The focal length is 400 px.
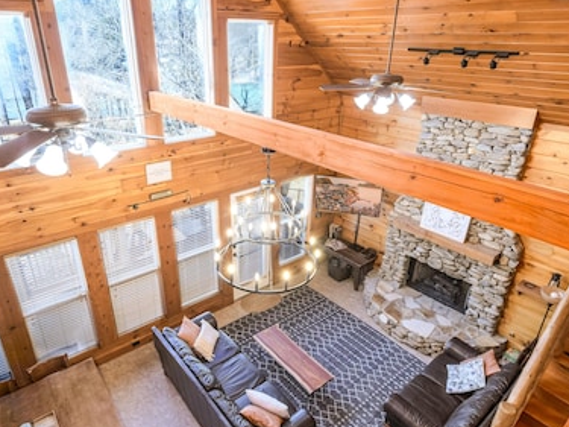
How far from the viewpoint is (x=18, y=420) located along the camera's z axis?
3817mm

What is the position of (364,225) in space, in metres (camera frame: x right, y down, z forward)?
(1.55, 0.24, 8.05)

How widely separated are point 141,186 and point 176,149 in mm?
687

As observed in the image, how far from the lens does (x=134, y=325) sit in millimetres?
5856

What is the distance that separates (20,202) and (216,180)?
259 centimetres

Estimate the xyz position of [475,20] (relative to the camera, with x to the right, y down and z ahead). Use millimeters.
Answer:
(1881, -1925, 4133)

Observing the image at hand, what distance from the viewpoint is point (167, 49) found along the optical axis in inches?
194

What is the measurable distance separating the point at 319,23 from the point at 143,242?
3973 mm

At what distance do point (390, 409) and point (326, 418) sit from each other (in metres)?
0.88

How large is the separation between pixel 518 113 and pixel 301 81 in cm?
308

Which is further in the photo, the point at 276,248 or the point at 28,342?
the point at 276,248

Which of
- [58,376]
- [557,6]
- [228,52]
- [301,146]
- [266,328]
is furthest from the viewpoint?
[266,328]

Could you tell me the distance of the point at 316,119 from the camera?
276 inches

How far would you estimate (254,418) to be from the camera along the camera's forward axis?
4.05m

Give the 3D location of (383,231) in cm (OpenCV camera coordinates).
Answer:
(185, 35, 779)

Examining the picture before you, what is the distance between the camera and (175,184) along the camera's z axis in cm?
548

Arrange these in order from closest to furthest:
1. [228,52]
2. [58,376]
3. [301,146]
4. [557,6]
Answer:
1. [301,146]
2. [557,6]
3. [58,376]
4. [228,52]

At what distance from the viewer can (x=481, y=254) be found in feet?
19.6

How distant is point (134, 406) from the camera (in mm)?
5037

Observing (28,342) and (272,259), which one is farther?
(272,259)

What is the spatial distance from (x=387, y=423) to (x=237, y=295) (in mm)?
3131

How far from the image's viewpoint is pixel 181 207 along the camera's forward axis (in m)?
5.67

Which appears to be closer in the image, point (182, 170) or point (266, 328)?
point (182, 170)
